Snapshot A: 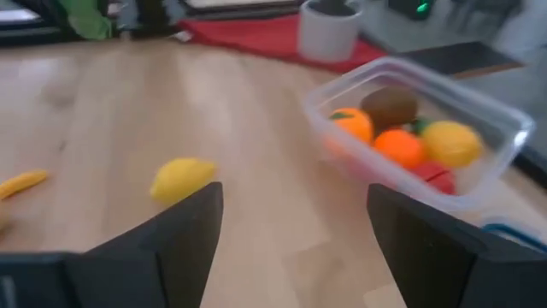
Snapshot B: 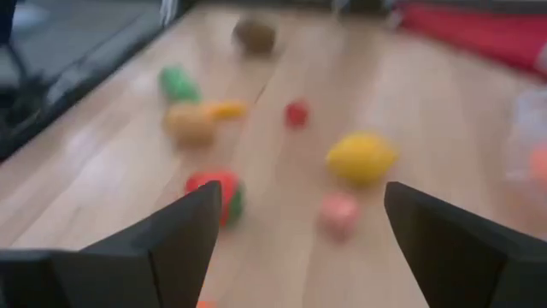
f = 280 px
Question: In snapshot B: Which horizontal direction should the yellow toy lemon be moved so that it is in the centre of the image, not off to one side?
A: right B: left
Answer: B

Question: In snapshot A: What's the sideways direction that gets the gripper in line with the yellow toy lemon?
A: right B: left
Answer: B

